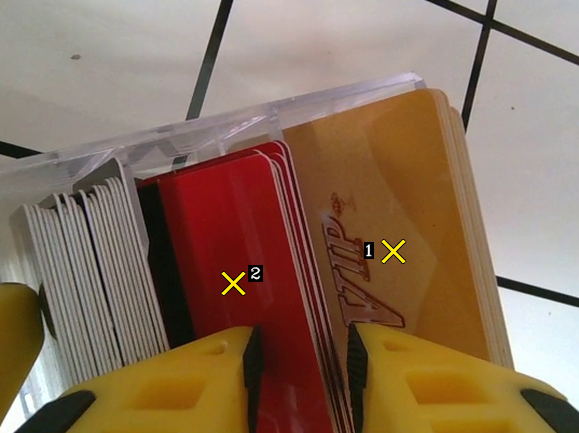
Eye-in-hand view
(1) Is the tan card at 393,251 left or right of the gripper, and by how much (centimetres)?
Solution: right: 1.9
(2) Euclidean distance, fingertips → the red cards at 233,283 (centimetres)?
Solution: 2.2
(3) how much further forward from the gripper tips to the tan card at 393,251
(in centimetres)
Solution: 0.7
